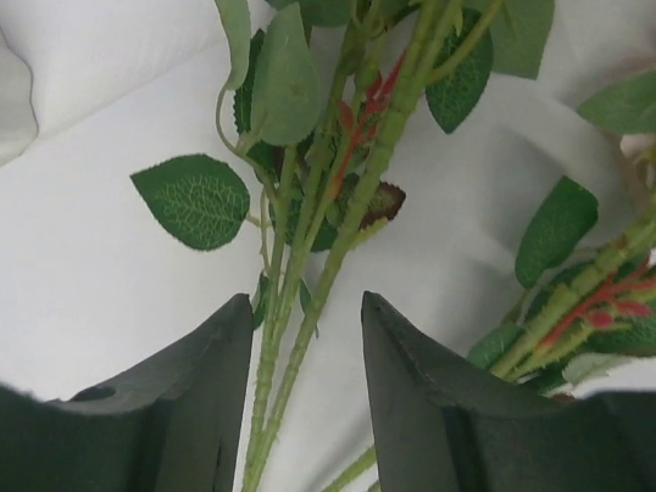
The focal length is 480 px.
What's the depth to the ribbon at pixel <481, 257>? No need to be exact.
I don't see a ribbon.

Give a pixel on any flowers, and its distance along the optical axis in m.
<342, 240>, 0.16 metres

